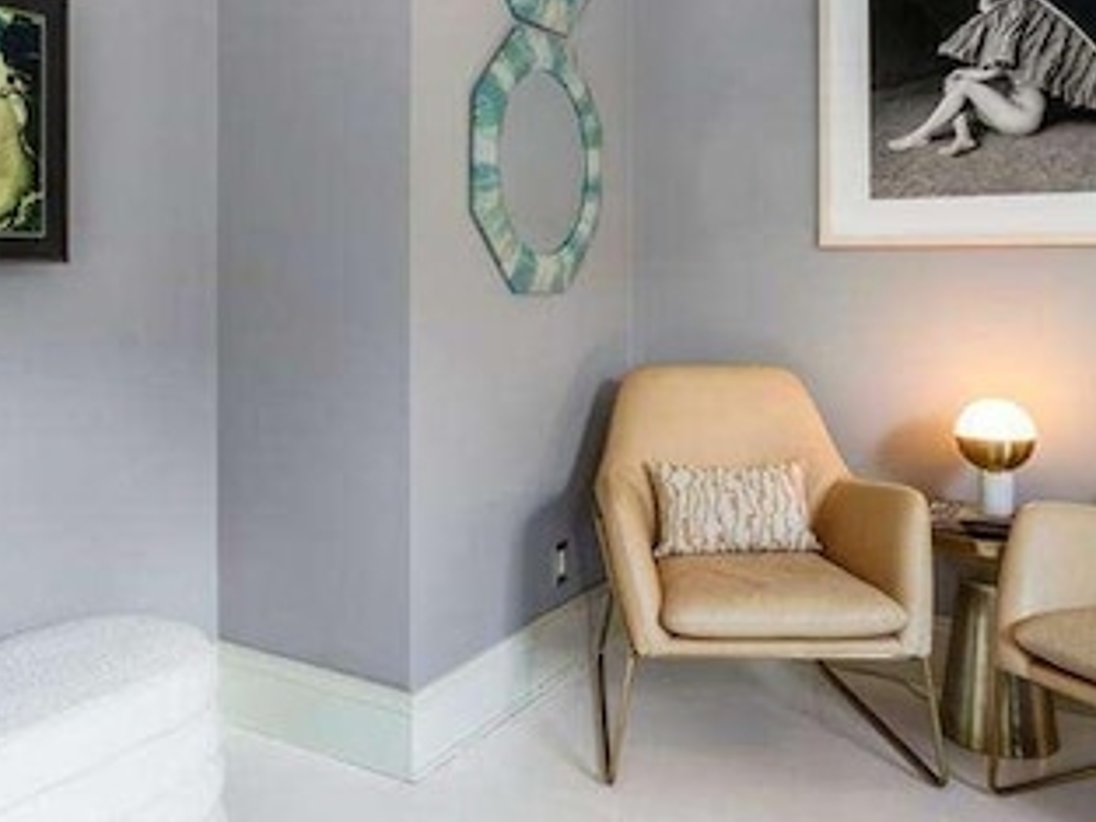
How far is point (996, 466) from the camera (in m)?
2.500
